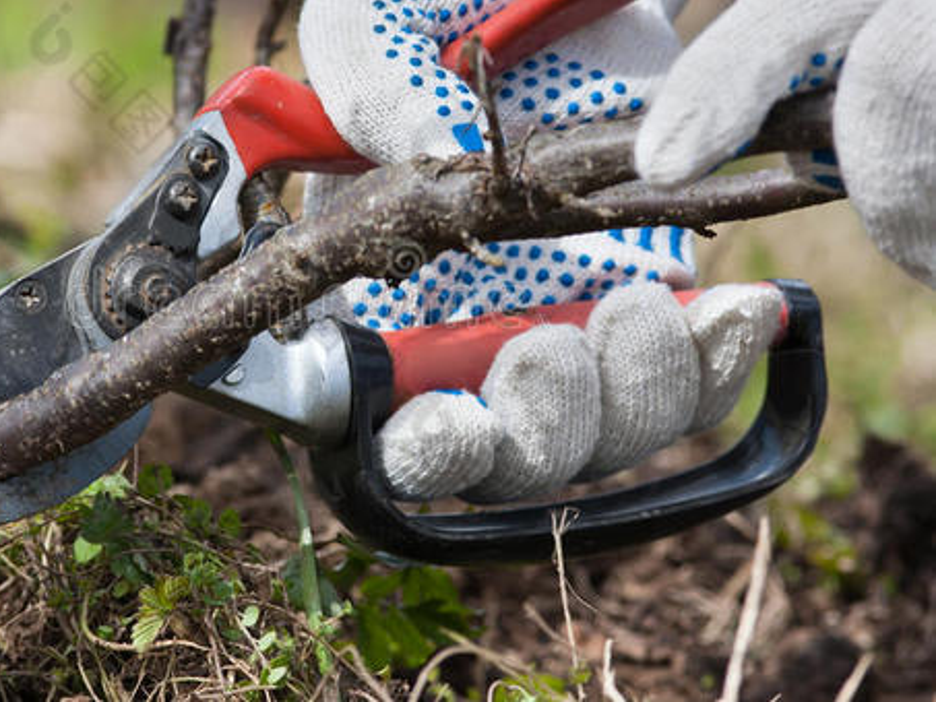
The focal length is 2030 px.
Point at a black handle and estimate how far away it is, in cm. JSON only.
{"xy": [594, 513], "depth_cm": 44.6}
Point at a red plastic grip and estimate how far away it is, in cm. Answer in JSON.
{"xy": [478, 345], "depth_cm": 44.8}
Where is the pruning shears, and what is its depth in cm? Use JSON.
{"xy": [327, 352], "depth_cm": 42.6}
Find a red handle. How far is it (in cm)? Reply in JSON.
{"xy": [507, 38], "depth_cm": 45.7}
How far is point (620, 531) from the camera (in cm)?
45.0
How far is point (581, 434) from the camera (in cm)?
44.4
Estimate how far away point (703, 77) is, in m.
0.366
